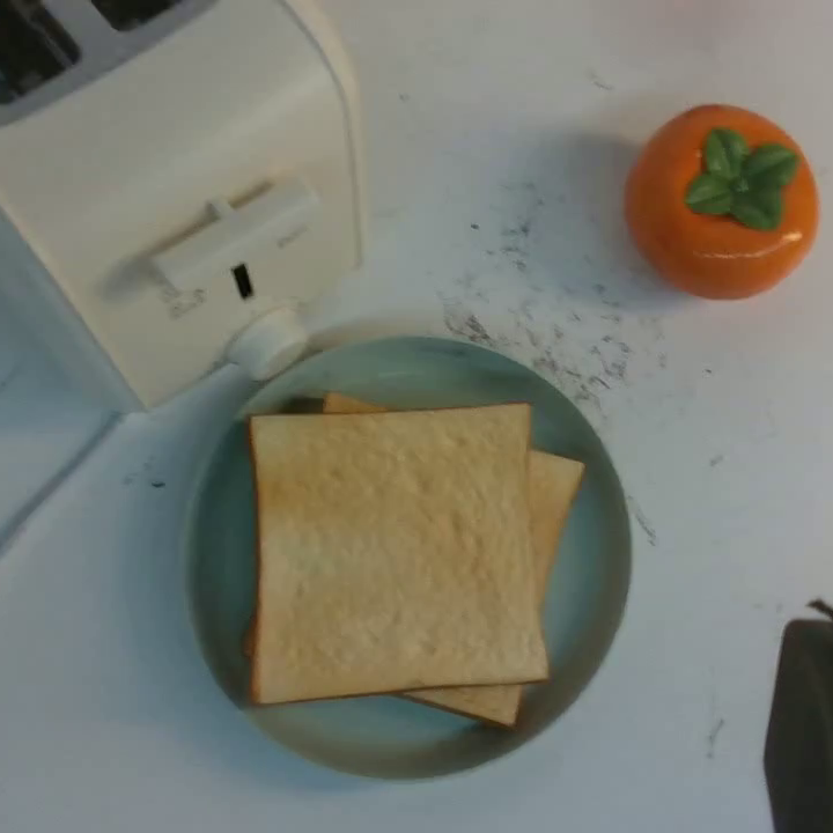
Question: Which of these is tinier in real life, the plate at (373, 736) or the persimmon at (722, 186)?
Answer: The persimmon.

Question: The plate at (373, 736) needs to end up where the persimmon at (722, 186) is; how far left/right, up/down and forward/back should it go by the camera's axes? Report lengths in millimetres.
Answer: 141mm to the right / 217mm up / 29mm forward.

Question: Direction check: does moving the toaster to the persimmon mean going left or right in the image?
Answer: Right.

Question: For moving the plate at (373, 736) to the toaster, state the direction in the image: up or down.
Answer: Up.

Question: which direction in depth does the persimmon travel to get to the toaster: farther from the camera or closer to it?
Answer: Closer.

